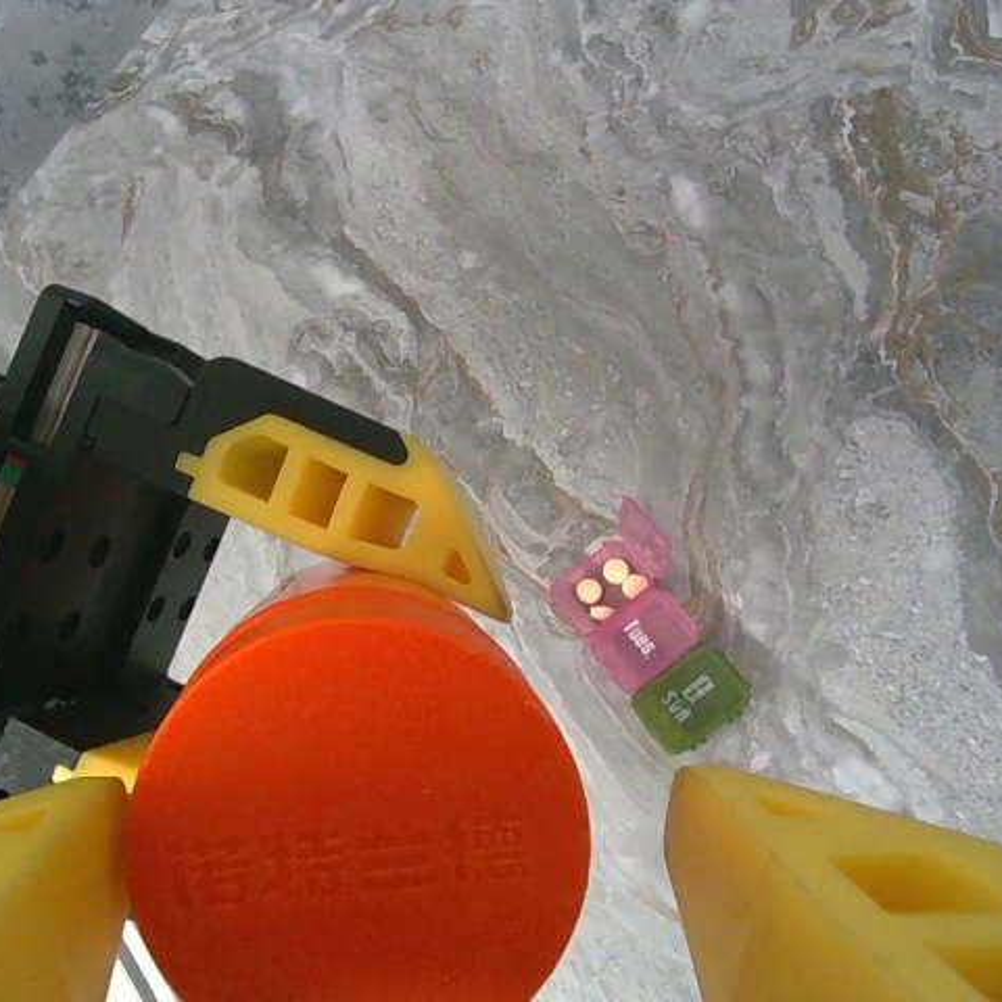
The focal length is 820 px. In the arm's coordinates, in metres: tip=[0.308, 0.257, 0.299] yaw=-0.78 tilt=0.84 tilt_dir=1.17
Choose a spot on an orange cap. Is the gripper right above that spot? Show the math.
Orange cap: at (358, 815)
Spot straight below the gripper: (400, 810)
Gap right in the image ≈ 0.000 m
Gap up in the image ≈ 0.000 m
Image right, in the arm's axes = (cos(yaw), sin(yaw)) = (cos(-0.78), sin(-0.78)) = (0.711, -0.703)
Image up, in the arm's axes = (-sin(yaw), cos(yaw)) = (0.703, 0.711)
Move = gap right × image right + gap up × image up = 0.000 × (0.711, -0.703) + 0.000 × (0.703, 0.711) = (0.000, 0.000) m
Target = tip + move = (0.308, 0.257) + (0.000, 0.000) = (0.308, 0.257) m
Distance to move = √(0.000² + 0.000²) = 0.000 m
Lined up (within 0.02 m)? 0.000 < 0.02, so yes
